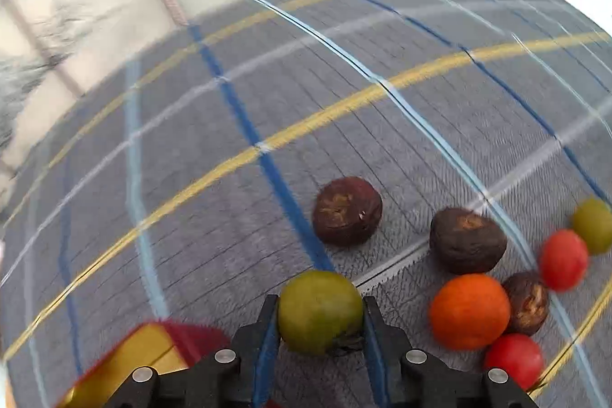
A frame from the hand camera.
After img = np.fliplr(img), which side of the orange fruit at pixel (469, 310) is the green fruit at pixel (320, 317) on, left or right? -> right
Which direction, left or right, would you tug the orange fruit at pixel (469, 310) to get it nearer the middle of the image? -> left
